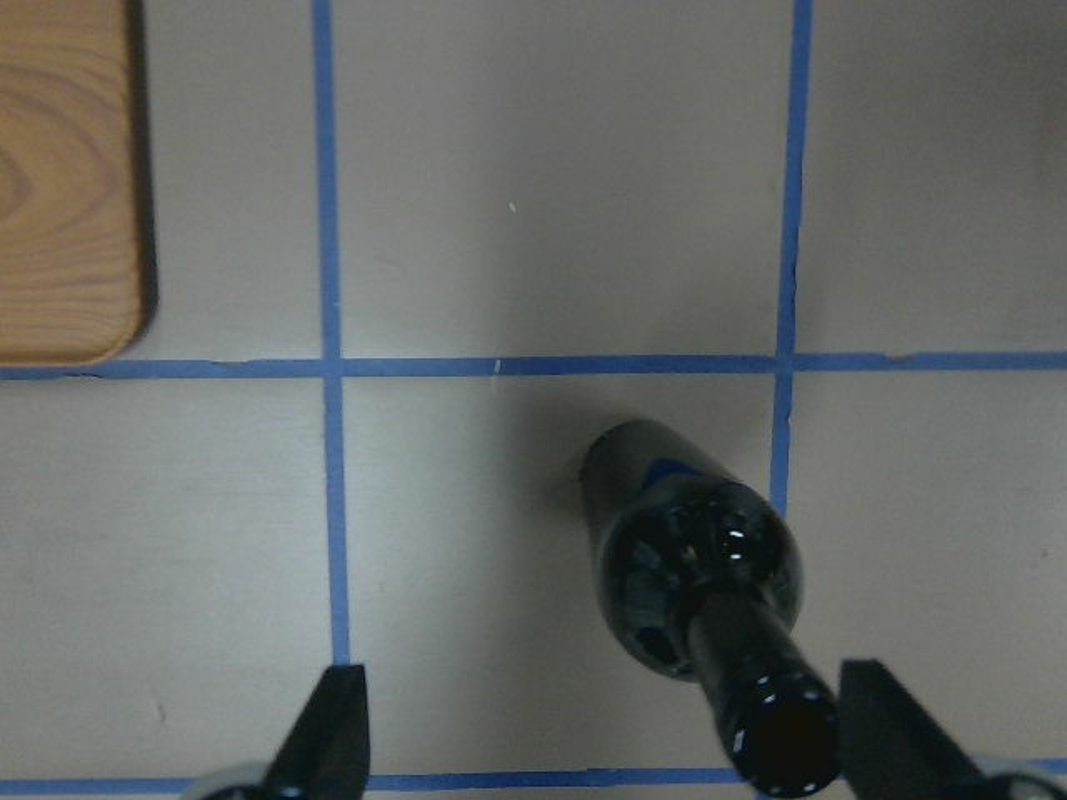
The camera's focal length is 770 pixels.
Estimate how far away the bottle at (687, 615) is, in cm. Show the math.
Real size ≈ 7.0 cm
Edge pixels: (614, 634), (800, 588)
Size in pixels = √((800 - 614)² + (634 - 588)²) = 192 px
Distance = focal length · real size / size in pixels = 770 · 7.0 / 192 = 28.1 cm
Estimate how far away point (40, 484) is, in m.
0.44
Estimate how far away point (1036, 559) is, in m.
0.46
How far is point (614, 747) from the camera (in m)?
0.47
